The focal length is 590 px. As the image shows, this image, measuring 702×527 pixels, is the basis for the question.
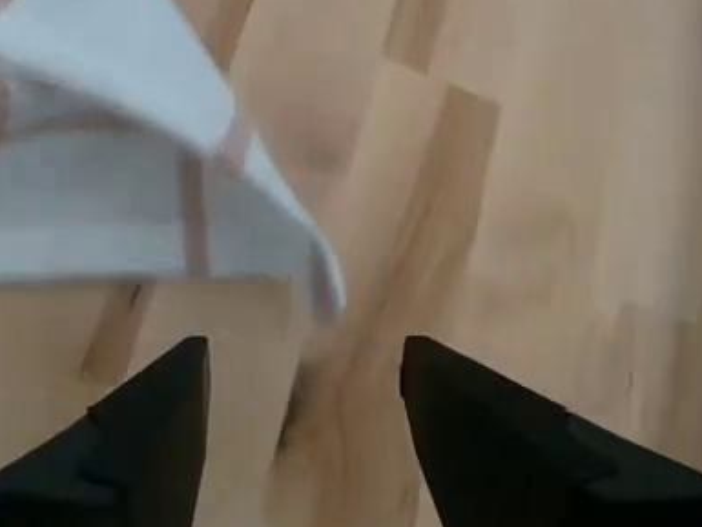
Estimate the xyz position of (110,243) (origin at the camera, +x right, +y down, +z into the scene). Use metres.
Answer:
(-0.064, -0.005, 0.150)

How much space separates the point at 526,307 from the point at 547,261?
19 mm

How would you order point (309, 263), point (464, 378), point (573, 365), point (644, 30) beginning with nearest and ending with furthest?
point (464, 378) → point (309, 263) → point (573, 365) → point (644, 30)

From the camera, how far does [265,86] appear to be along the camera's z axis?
0.183m

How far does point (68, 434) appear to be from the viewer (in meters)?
0.062

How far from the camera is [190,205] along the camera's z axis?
0.157 m

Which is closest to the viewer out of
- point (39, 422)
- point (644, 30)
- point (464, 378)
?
point (464, 378)

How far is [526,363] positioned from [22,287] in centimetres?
15.4

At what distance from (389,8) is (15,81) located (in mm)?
131

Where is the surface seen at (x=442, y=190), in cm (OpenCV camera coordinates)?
(2.9, -2.4, 20.1)

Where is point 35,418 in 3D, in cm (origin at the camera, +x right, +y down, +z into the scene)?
(-8.0, 3.9, 13.8)

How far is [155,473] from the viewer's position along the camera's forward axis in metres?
0.064

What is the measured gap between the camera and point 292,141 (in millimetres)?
182

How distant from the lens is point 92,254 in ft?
0.484

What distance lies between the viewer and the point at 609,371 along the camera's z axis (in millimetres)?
213

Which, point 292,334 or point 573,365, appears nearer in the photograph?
point 292,334

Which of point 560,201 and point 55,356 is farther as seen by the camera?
point 560,201

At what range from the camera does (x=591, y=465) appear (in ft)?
0.218

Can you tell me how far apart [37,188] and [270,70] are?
8.2 centimetres

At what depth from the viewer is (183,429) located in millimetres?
77

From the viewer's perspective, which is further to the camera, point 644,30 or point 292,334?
point 644,30

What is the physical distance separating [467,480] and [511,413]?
1.3 cm

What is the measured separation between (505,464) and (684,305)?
0.609ft
